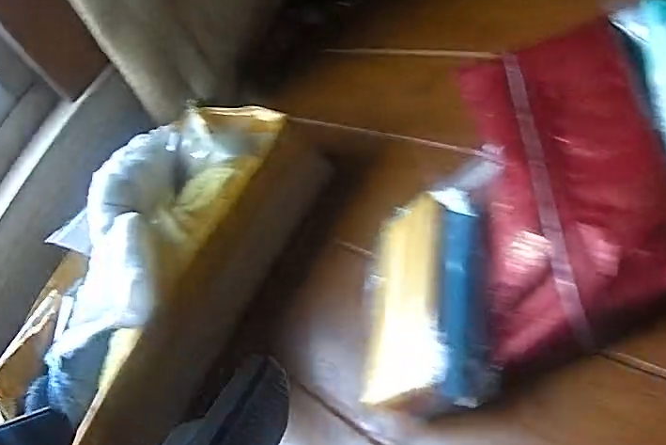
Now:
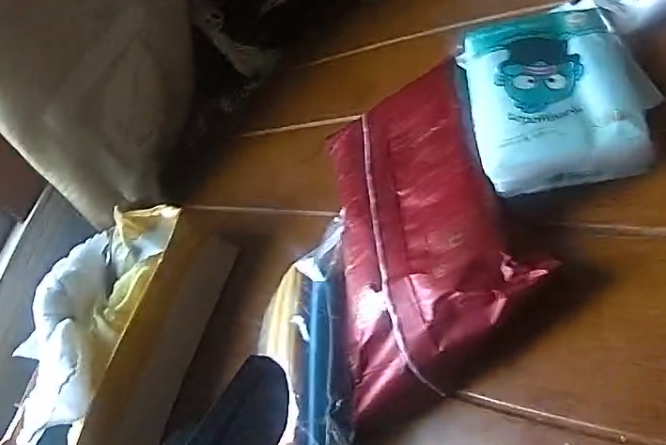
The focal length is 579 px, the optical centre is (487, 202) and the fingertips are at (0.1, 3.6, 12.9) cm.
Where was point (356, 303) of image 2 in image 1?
[509, 243]
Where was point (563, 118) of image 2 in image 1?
out of view
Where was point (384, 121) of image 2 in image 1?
[534, 66]
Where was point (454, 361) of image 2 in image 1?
[623, 318]
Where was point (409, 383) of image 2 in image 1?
[562, 334]
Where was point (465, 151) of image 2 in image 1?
[637, 113]
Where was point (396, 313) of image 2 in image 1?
[563, 260]
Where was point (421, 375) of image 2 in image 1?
[583, 327]
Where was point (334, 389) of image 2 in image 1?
[479, 330]
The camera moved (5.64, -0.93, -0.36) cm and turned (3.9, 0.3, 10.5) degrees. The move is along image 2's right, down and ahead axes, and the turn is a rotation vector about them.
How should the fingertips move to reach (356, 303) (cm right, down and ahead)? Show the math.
Same point in image 1: (509, 243)
Lens distortion: small
Corrected for the turn = (509, 243) rotated by (-3.9, -0.3, -10.5) degrees = (517, 278)
Disparity in x = 517 - 356 = 161 px
Pixels from centre = 517 - 487 = 30 px
Depth = (focal length * move right - pixels from centre * move ahead) / disparity = (579 * 5.64 - 30 * (-0.36)) / 161 = (3265.56 - (-10.8)) / 161 = 3276.36 / 161 = 20.4 cm
Right of the camera ~ -4.8 cm
Down from the camera ~ 3.7 cm
From the fingertips = (right, down, depth) - fingertips = (-4.8, 3.7, 20.4) - (0.1, 3.6, 12.9) = (-4.9, 0.1, 7.5) cm
Between the fingers? no
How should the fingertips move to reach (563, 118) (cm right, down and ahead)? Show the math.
Same point in image 1: out of view, so can't triangulate
Depth ~ 18.8 cm
Right of the camera = (x - centre x) * depth / focal length = (563 - 487) * 18.8 / 579 = 2.5 cm
Down from the camera = (y - centre y) * depth / focal length = (118 - 202) * 18.8 / 579 = -2.7 cm
From the fingertips = (right, down, depth) - fingertips = (2.5, -2.7, 18.8) - (0.1, 3.6, 12.9) = (2.4, -6.3, 5.9) cm
Between the fingers? no
